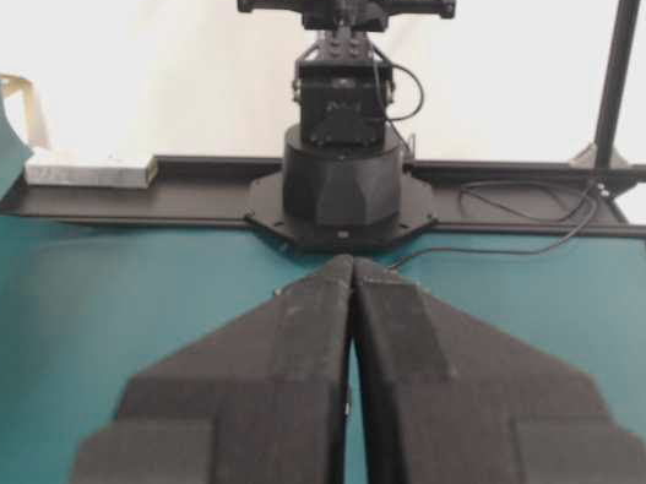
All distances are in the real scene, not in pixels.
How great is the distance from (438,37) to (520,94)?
0.470 ft

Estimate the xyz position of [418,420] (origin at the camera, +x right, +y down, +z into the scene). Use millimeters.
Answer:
(11, 21, 91)

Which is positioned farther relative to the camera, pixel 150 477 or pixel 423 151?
pixel 423 151

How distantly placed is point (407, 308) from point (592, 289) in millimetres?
645

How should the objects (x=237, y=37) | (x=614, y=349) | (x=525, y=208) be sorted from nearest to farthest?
(x=614, y=349) → (x=525, y=208) → (x=237, y=37)

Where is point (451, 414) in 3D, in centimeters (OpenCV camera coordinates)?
(1.5, 2.0, 8.9)

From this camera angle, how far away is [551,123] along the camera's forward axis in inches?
43.97

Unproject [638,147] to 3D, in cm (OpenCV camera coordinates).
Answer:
(44.0, -13.2, 108.8)

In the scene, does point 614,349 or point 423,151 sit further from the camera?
point 423,151

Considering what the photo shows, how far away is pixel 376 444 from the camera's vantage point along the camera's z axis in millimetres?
129

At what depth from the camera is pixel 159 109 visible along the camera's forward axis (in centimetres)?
115.9

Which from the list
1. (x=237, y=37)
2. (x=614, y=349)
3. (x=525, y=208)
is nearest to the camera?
(x=614, y=349)

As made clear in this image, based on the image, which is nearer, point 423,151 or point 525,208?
point 525,208

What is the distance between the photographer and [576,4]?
1.026m

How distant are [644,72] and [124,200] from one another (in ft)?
2.293

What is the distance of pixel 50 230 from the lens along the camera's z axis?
812mm

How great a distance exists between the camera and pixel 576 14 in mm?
1032

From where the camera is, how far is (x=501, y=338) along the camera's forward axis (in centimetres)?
11.0

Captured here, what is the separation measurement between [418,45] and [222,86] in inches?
11.29

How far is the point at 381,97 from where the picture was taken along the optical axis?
2.555 ft

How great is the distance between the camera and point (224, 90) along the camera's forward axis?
113.2 cm

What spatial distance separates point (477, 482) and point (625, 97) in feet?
3.527

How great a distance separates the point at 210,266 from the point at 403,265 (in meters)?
0.189
